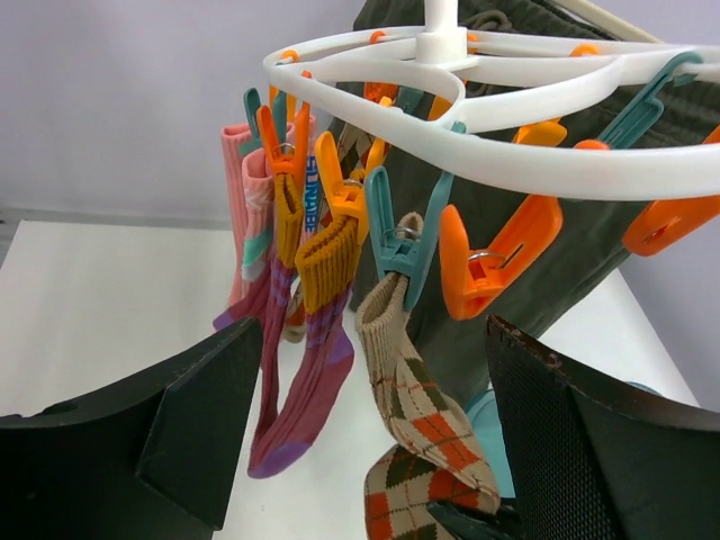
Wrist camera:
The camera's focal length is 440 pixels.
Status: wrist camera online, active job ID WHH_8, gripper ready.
depth of point (169,480)
Use a full sentence.

The picture puts point (169,480) at a depth of 3.3 inches.

What depth would a depth sensor at the camera report for the point @ (422,417)? Use a full sentence.

The point @ (422,417) sits 8.7 inches from the camera.

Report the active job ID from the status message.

The active job ID is WHH_8.

How far is point (277,488) from me, looking through this camera? Use a full sentence.

Point (277,488) sits 20.5 inches from the camera.

How far does the camera sit from point (88,135)? Use a full sentence.

The camera sees point (88,135) at a depth of 23.5 inches.

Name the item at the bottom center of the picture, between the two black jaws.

An argyle sock

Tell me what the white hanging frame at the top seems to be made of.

The white frame seems to be made of plastic.

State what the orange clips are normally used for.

Holding laundry while it dries

